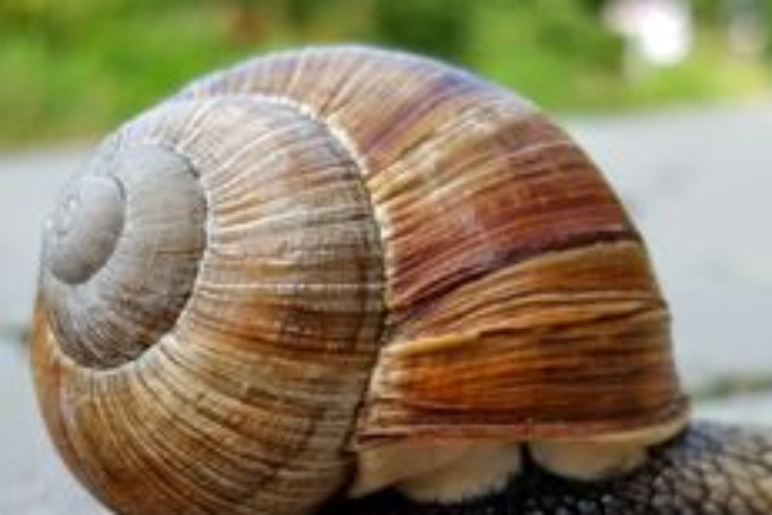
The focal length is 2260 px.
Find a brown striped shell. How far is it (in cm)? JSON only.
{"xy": [339, 295], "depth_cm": 14.3}
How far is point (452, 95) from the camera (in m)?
0.148
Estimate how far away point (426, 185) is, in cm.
14.5
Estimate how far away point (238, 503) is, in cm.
14.3
